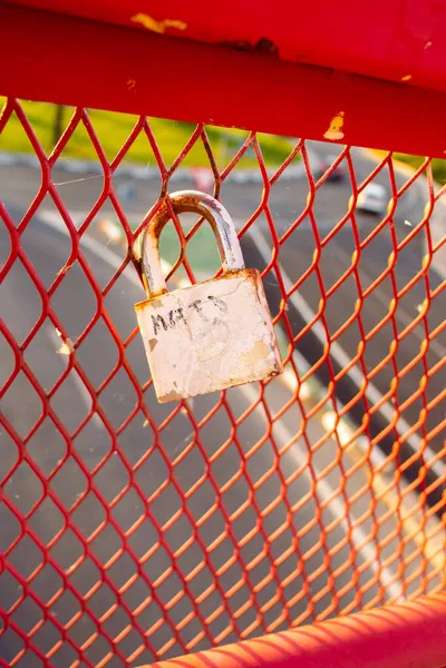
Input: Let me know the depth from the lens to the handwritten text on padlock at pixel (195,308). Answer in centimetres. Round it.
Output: 28 centimetres
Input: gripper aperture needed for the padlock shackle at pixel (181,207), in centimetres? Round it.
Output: 3 centimetres
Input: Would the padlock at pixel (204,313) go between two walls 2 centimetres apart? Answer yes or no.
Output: no
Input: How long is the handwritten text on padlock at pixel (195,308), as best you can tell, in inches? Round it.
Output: 1 inch
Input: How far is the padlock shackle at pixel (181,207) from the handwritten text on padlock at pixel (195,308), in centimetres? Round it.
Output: 4 centimetres
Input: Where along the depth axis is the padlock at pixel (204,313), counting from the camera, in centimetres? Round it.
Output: 28 centimetres
